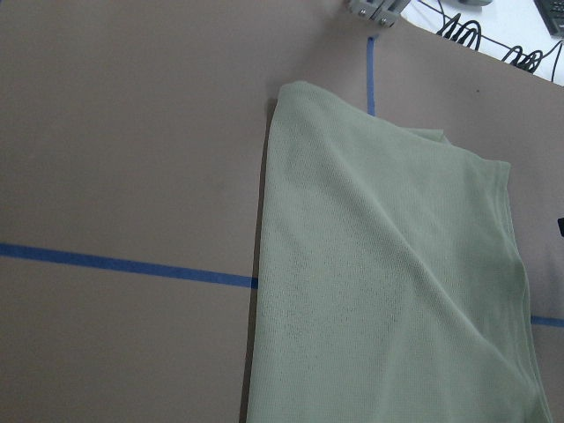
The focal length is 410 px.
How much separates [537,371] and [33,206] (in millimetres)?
547

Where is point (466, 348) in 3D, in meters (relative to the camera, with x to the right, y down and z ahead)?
(0.197, 0.144, 0.438)

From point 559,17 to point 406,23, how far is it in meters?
0.62

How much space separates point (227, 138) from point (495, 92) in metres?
0.43

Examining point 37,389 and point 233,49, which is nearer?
point 37,389

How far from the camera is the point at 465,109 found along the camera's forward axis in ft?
1.86

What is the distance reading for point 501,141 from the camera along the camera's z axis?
22.69 inches

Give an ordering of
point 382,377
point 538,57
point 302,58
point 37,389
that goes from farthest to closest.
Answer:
point 538,57, point 302,58, point 382,377, point 37,389

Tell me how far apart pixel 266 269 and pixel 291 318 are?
1.96 inches

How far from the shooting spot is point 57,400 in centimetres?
29.1

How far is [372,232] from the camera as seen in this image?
0.44 metres

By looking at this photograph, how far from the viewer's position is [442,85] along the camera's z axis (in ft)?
1.85

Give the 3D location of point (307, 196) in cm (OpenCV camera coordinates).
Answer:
(2.6, -1.7, 42.2)

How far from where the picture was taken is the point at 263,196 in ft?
1.33

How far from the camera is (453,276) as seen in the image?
1.525 ft

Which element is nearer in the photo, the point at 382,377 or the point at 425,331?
the point at 382,377

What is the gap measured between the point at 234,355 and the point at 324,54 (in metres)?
0.36

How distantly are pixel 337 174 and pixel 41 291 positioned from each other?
29.5 cm

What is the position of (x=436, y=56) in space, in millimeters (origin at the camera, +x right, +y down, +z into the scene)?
(218, -222, 579)

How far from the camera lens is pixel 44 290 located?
309mm

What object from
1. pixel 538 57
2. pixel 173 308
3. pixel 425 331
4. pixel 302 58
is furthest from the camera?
pixel 538 57

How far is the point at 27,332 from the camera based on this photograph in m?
0.30
